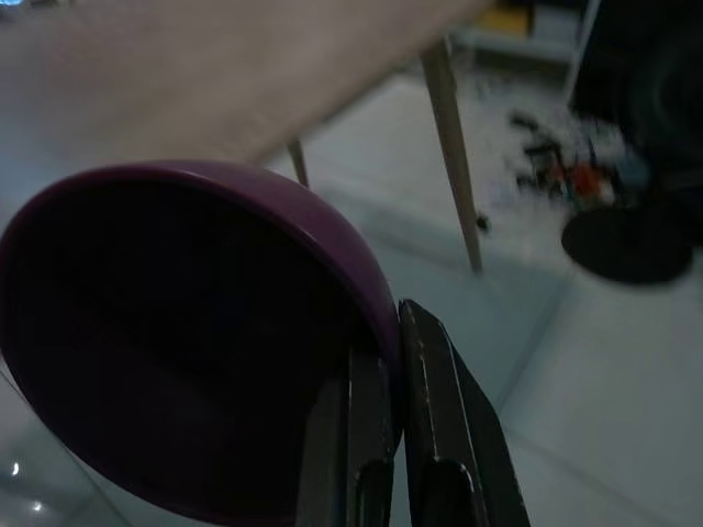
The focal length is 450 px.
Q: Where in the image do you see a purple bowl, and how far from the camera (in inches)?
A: x=188, y=340, 5.7 inches
